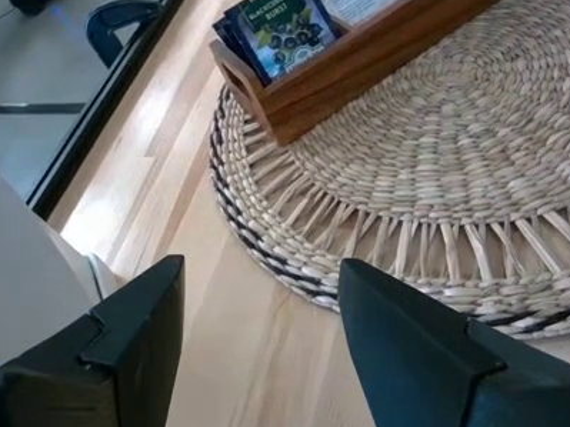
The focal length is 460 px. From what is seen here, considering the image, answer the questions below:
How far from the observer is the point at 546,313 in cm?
23.3

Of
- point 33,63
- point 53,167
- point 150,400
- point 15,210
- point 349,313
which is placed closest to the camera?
point 150,400

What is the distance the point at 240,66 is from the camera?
328 mm

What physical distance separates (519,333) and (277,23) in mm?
246

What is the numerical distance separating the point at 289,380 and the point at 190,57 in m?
0.34

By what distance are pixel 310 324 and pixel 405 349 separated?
194 mm

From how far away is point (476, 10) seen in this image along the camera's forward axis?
362 millimetres

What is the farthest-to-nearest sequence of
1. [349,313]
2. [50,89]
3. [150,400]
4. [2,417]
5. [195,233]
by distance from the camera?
[50,89]
[195,233]
[349,313]
[150,400]
[2,417]

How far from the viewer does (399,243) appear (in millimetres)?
278

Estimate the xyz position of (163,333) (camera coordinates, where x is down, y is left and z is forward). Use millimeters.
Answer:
(21, 21, 79)

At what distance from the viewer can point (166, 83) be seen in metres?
0.45

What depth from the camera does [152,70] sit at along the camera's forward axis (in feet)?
1.56

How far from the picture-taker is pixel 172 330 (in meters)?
0.09

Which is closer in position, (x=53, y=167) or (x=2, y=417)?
(x=2, y=417)

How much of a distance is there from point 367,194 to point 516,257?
0.292 feet

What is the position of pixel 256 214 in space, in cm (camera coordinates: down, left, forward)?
(0.1, 2.1, 31.8)

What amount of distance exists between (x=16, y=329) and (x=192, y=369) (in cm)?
10.3

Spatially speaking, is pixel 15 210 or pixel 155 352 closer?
pixel 155 352

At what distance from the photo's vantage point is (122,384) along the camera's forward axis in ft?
0.19

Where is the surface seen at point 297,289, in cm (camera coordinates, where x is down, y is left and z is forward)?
(4.5, -0.6, 28.2)

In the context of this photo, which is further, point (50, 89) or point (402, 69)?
point (50, 89)

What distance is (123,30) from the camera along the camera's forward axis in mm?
524
